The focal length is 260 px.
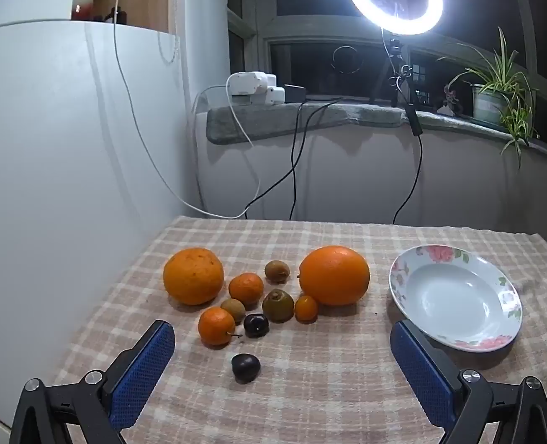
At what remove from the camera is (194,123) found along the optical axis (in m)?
0.55

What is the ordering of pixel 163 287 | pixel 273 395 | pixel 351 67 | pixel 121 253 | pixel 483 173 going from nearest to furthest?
pixel 273 395, pixel 163 287, pixel 121 253, pixel 483 173, pixel 351 67

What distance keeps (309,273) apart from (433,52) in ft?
4.31

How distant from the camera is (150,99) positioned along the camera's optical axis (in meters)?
0.40

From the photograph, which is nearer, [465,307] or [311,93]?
[465,307]

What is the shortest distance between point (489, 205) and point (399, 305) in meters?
0.54

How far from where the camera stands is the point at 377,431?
0.14 metres

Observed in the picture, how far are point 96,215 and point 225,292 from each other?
8.37 inches

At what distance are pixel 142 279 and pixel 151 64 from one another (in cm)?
38.3

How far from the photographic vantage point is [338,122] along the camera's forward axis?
19.09 inches

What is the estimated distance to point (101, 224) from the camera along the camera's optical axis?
30.7cm

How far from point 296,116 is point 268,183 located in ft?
0.56

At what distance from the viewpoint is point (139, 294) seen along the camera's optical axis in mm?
302

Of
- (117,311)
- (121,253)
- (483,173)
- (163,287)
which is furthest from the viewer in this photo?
(483,173)

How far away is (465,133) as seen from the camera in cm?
43.9

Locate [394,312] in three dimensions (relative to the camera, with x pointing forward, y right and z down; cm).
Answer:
(25.2, 13.5, 9.9)

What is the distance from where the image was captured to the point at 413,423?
0.14 m

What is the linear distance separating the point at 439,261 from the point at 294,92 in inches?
17.65

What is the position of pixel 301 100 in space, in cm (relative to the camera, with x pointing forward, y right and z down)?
(53.6, 6.0, -27.7)

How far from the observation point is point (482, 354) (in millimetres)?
173

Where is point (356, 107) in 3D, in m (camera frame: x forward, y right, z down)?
(0.473, 0.166, -0.238)

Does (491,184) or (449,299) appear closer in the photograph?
(449,299)
